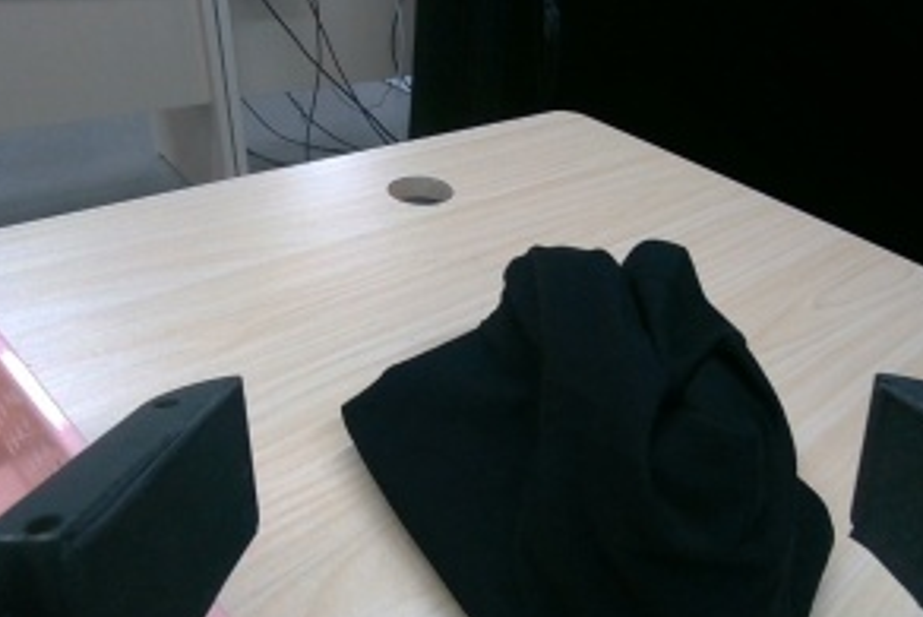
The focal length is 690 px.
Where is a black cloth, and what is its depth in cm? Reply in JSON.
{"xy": [576, 441], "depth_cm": 20.5}
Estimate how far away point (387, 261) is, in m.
0.435
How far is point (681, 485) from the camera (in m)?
0.185
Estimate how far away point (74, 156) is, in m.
2.079
